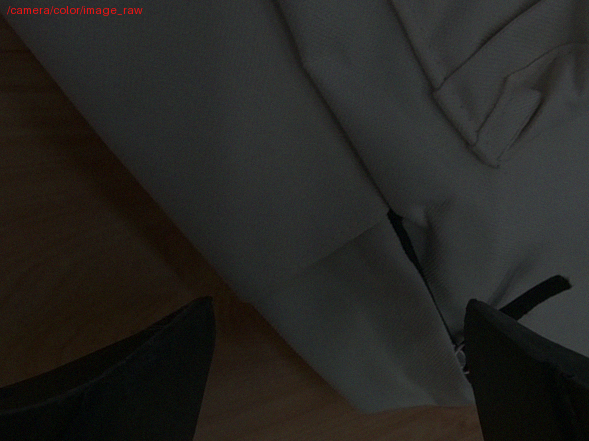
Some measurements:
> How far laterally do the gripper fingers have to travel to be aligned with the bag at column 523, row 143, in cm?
right by 6.1 centimeters
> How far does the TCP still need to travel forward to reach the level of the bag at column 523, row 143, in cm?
4.5 centimeters
